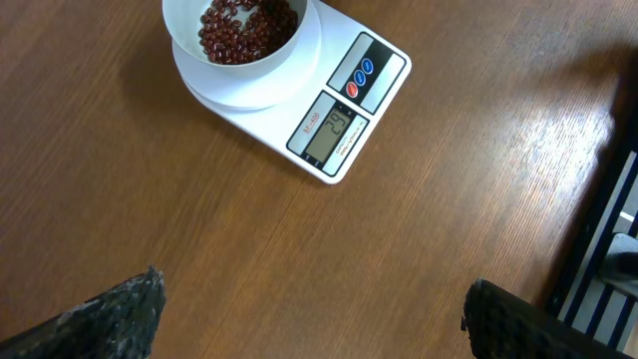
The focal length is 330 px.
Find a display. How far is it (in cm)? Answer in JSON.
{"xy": [337, 121], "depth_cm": 31.4}
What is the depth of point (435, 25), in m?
0.346
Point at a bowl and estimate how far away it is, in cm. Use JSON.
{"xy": [266, 64], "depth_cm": 27.3}
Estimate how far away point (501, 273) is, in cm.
31.0
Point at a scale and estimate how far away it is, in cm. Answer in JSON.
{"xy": [311, 108], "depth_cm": 31.3}
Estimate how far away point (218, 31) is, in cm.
30.0
